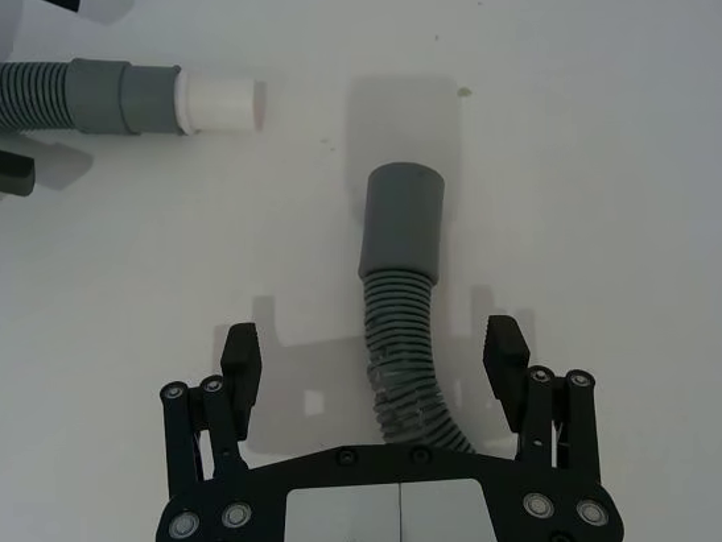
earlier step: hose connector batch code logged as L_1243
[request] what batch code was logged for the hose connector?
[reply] L_1243
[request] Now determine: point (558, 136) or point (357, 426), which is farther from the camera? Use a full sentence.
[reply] Of point (558, 136) and point (357, 426), the more remote from the camera is point (558, 136).
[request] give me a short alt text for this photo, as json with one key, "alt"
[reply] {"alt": "open black gripper over a pale surface with two grey ribbed hoses, one tipped with a white piece"}
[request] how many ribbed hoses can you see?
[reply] two
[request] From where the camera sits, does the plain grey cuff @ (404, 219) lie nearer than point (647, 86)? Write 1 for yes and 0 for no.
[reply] 1
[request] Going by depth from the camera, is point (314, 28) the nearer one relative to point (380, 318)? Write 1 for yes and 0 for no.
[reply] 0
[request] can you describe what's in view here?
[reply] a black gripper with its two fingers open is over a pale surface, with a grey ribbed hose between the fingers ending in a smooth grey cuff. another grey ribbed hose comes in from the upper left, with a white piece on its end. bits of something black also show at the left and top edges.
